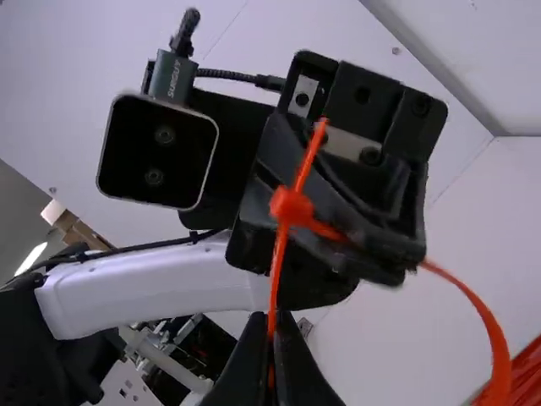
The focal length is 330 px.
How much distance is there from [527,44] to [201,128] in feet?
1.995

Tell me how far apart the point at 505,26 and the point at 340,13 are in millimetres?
312

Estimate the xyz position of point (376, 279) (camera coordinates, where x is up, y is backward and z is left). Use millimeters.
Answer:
(-15, -70, -22)

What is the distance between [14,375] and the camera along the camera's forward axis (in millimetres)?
248

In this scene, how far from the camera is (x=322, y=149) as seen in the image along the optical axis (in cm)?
12.5

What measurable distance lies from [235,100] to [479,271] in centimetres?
52.9

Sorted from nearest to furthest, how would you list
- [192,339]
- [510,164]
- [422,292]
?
[422,292] → [510,164] → [192,339]

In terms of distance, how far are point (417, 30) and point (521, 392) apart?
2.176 ft

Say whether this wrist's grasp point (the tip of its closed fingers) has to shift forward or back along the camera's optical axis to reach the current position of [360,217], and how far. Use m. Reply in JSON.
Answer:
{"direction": "back", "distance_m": 0.022}

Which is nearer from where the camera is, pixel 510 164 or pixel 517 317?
pixel 517 317

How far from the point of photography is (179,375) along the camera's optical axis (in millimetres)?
1087

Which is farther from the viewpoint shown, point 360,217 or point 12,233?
point 12,233

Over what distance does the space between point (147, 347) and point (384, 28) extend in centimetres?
111.2

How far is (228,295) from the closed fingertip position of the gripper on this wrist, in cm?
15.3

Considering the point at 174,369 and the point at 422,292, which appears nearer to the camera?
the point at 422,292

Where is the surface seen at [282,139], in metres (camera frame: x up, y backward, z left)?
(0.024, -0.117, -0.004)

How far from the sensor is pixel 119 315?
250 millimetres

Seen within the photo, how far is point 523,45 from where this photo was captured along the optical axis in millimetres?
517

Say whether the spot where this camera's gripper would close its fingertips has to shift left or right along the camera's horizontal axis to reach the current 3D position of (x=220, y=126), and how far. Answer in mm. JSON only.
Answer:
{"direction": "left", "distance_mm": 24}

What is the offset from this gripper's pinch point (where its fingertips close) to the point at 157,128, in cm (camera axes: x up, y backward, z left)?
(6.6, -3.5, 4.5)

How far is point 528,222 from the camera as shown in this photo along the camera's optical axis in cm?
51.2

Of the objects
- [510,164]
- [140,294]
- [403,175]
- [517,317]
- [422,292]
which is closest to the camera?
[403,175]

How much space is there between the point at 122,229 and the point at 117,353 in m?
0.508

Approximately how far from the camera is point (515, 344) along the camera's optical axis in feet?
1.321

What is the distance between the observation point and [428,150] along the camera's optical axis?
13.4cm

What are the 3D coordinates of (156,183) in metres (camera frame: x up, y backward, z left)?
(0.009, -0.136, 0.047)

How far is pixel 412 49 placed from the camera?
71.9 cm
